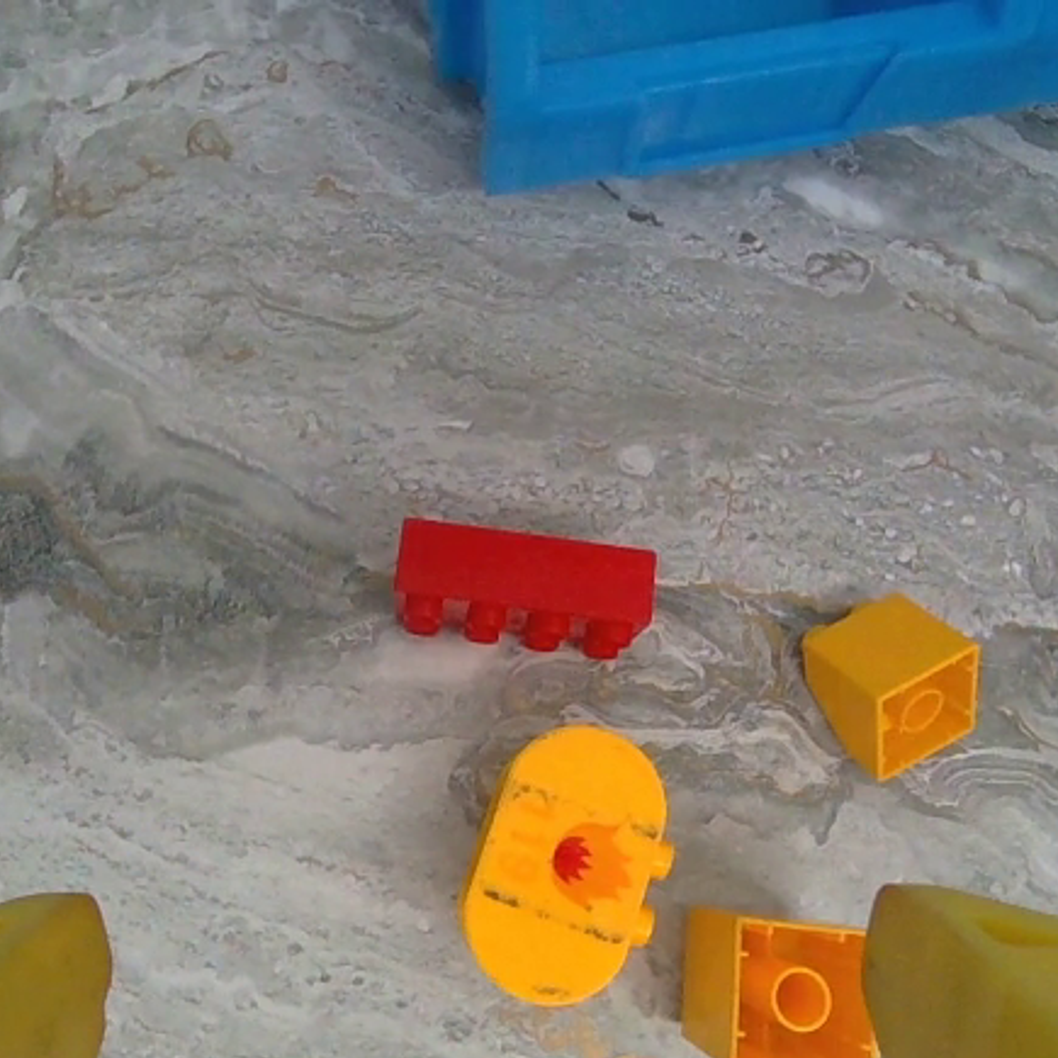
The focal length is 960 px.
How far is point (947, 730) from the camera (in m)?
0.251
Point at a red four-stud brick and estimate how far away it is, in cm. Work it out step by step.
Position in the image: (526, 584)
Endpoints: (394, 573), (652, 606)
Size in pixels = √((652 - 394)² + (606 - 573)²) = 260 px
Actual size ≈ 6.4 cm
Depth = focal length · actual size / size in pixels = 960 · 6.4 / 260 = 23.6 cm
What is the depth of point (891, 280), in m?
0.299
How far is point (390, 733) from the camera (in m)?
0.254
